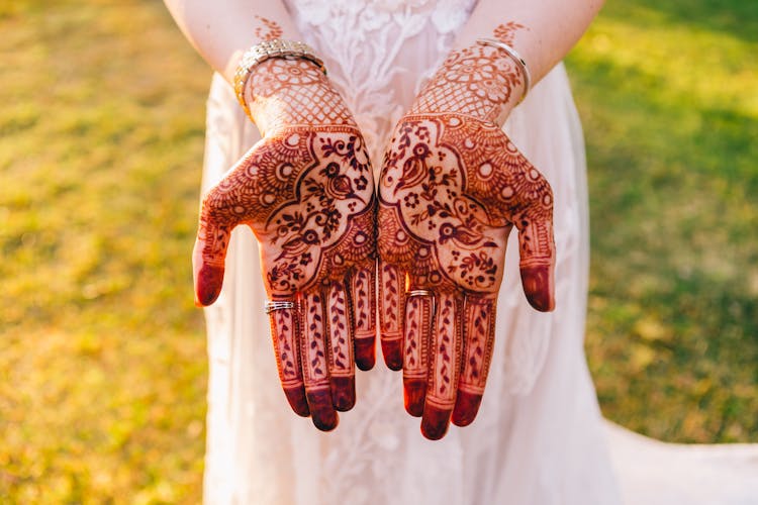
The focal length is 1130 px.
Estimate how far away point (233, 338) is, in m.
0.892
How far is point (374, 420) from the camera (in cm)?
86.5
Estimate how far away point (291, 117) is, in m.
0.719
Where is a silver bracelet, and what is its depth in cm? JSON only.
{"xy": [266, 55], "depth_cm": 74.3}
